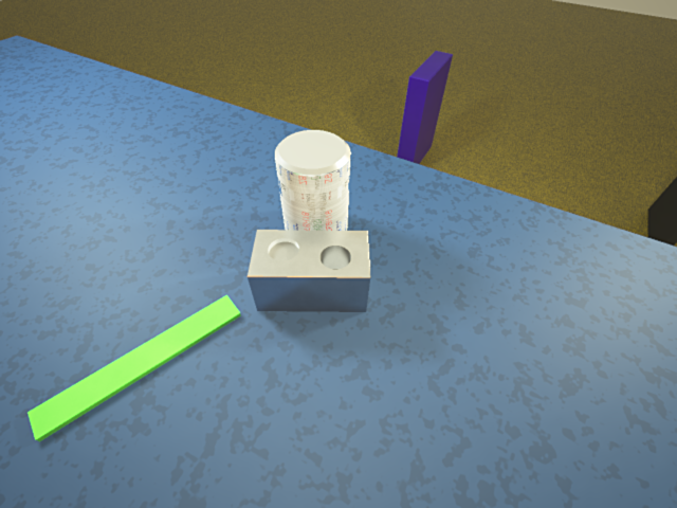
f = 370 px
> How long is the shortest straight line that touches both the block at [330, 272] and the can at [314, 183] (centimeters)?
2.2cm
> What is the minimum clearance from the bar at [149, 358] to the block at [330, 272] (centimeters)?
1.6cm
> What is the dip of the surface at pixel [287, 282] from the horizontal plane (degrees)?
89°
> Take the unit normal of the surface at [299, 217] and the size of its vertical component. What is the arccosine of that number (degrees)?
90°
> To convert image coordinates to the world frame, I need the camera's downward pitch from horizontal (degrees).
49°
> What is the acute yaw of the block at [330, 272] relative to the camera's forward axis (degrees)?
90°
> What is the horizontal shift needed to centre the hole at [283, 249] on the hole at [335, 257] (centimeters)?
4.9cm
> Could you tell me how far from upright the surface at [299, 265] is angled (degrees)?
90°
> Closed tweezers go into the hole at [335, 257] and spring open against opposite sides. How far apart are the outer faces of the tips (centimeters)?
2.9cm
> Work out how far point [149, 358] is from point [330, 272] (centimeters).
17.7cm
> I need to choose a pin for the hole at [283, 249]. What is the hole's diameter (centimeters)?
2.9cm
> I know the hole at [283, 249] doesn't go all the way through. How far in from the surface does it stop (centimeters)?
0.5cm
